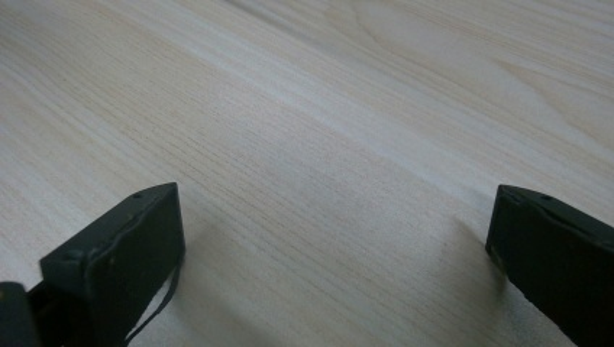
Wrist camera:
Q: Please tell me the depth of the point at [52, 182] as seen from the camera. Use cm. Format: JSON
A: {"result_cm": 10.8}
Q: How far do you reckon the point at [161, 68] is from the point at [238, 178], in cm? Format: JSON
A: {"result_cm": 6.4}
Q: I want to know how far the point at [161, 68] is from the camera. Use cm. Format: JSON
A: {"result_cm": 13.2}
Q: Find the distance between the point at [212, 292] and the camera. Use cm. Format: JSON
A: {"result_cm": 9.2}
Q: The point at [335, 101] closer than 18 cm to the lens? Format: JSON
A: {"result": true}
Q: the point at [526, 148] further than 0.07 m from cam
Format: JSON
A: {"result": true}
